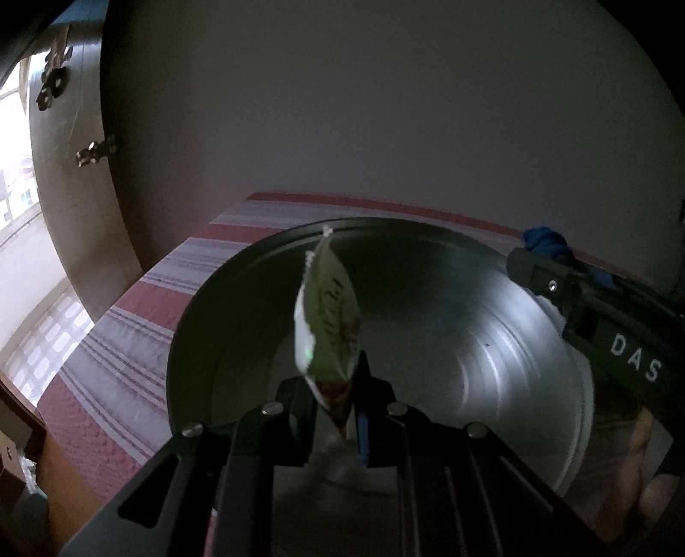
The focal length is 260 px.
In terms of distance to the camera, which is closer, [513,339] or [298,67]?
[513,339]

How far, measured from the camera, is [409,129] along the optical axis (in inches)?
16.84

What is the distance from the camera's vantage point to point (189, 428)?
6.8 cm

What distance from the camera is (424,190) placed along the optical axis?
500mm

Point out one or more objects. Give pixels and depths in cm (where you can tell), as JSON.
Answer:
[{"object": "torn green sachet", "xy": [328, 326]}, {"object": "metal bowl", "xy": [492, 343], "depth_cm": 18.7}]

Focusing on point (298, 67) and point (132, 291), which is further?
point (298, 67)

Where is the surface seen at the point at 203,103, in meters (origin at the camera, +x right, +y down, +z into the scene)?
(-0.316, -0.443, 0.446)

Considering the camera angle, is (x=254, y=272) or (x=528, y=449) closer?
(x=528, y=449)

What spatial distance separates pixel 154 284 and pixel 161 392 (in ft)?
0.574

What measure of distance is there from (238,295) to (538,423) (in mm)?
234

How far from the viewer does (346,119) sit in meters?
0.441

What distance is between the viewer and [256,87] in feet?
1.370

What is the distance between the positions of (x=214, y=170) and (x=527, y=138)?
0.715 m

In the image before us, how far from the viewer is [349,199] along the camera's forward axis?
54.1 cm

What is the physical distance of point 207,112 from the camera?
463 mm

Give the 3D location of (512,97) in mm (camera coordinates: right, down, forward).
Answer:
(333, -371, 319)

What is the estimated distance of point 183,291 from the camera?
0.276 m

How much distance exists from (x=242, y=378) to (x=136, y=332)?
0.161 metres
